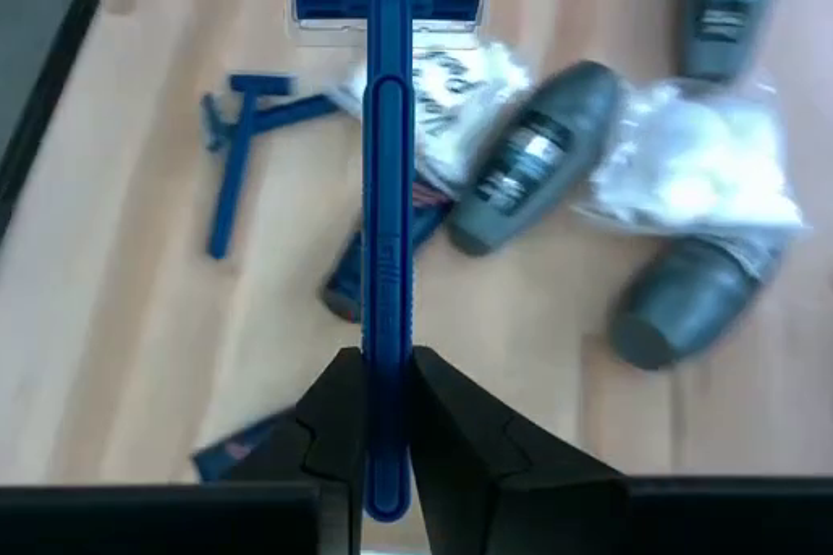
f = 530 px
Lengthwise, the dark grey oval bottle seen at (529,154) comes in at around 0.117 m.
The camera sees the bench seen at (91,326) at a depth of 0.276 m.
The blue razor seen at (384,243) and the white lumpy packet seen at (704,169) differ in depth, and the closer of them is the blue razor.
To fit around the dark grey oval bottle seen at (529,154), the fingers should spread 0.044 m.
In this image, the depth of the dark grey oval bottle seen at (529,154) is roughly 0.256 m.
